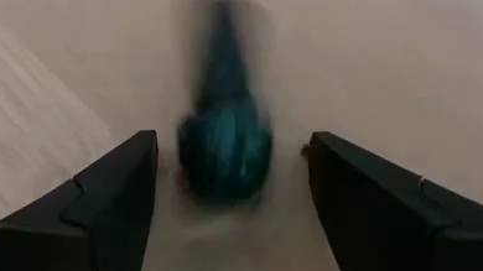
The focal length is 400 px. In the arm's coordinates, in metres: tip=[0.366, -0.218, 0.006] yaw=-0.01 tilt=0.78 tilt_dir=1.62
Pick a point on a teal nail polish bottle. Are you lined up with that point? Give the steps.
Teal nail polish bottle: at (224, 149)
Going straight down, the gripper lands at: (230, 144)
Offset right in the picture: about -0.001 m
Offset up in the picture: about -0.002 m
Picture right, in the arm's axes = (cos(yaw), sin(yaw)) = (cos(-0.01), sin(-0.01)) = (1.000, -0.010)
Picture up, in the arm's axes = (-sin(yaw), cos(yaw)) = (0.010, 1.000)
Move = offset right * picture right + offset up * picture up = -0.001 * (1.000, -0.010) + (-0.002) * (0.010, 1.000) = (-0.001, -0.002) m
Goal = tip + move = (0.366, -0.218) + (-0.001, -0.002) = (0.365, -0.220) m
Length of the move = sqrt((-0.001)^2 + (-0.002)^2) = 0.002 m
Lined up (within 0.02 m)? 0.002 < 0.02, so yes
